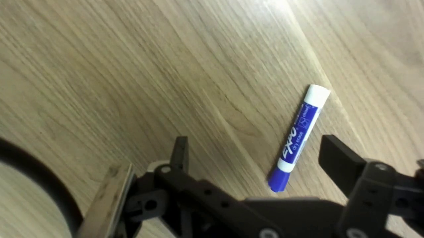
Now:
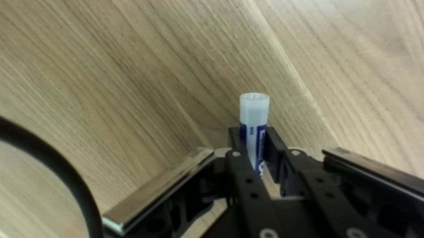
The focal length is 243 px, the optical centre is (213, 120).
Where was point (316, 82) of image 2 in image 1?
[345, 90]
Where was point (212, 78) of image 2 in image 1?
[252, 86]
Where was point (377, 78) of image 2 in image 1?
[397, 86]
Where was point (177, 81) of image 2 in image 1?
[217, 88]
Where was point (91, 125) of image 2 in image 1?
[127, 131]
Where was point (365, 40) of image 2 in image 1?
[389, 53]
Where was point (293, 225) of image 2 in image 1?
on the gripper
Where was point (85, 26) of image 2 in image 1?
[133, 36]
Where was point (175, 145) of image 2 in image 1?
[210, 150]
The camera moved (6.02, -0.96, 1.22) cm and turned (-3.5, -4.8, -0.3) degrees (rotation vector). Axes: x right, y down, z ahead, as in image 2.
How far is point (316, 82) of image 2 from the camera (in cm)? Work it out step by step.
In image 1: (345, 90)
Lens distortion: small
Without the rotation = (345, 90) rotated by (3.5, 4.8, 0.3) degrees = (374, 74)
Shift in x = 374 - 316 = 58 px
Pixels from centre = 374 - 213 = 161 px
Depth = (focal length * move right - pixels from centre * move ahead) / shift = (243 * 6.02 - 161 * 1.22) / 58 = (1462.86 - 196.42) / 58 = 1266.44 / 58 = 21.8 cm
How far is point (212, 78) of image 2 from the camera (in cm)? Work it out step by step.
In image 1: (252, 86)
Lens distortion: small
Without the rotation = (252, 86) rotated by (3.5, 4.8, 0.3) degrees = (274, 70)
Shift in x = 274 - 212 = 62 px
Pixels from centre = 274 - 213 = 61 px
Depth = (focal length * move right - pixels from centre * move ahead) / shift = (243 * 6.02 - 61 * 1.22) / 62 = (1462.86 - 74.42) / 62 = 1388.44 / 62 = 22.4 cm
